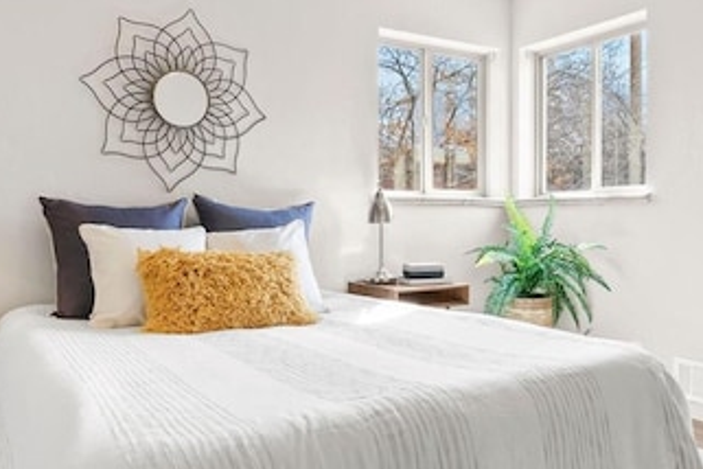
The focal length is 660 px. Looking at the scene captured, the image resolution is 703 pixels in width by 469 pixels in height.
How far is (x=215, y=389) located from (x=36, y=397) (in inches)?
19.1

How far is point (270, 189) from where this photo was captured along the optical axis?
3.55 meters

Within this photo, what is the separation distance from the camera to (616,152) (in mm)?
3875

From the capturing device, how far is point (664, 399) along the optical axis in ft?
5.84

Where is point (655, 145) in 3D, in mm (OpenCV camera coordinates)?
(1643, -479, 3503)

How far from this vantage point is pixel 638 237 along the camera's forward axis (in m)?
3.60

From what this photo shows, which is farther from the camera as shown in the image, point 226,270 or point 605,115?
point 605,115

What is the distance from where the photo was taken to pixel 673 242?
135 inches

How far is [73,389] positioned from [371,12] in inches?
117

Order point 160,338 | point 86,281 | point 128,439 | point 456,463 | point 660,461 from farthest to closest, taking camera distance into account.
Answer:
point 86,281 → point 160,338 → point 660,461 → point 456,463 → point 128,439

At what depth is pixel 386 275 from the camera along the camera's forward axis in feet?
12.4

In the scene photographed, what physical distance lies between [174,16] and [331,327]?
1854mm

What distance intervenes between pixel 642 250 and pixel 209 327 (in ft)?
8.05

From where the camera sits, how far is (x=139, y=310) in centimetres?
249

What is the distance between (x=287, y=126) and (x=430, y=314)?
152 centimetres

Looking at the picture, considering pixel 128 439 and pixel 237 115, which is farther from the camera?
pixel 237 115

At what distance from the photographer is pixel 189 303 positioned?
2.31 metres

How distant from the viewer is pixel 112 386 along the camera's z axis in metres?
1.53

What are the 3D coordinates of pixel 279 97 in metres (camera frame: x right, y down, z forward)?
(-0.39, -0.74, 3.57)

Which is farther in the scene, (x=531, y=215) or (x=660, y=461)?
(x=531, y=215)

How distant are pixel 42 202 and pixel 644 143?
10.1ft

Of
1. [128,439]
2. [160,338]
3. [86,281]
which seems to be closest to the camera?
[128,439]

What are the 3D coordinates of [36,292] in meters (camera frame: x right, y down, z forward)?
(-1.38, 0.25, 2.98)
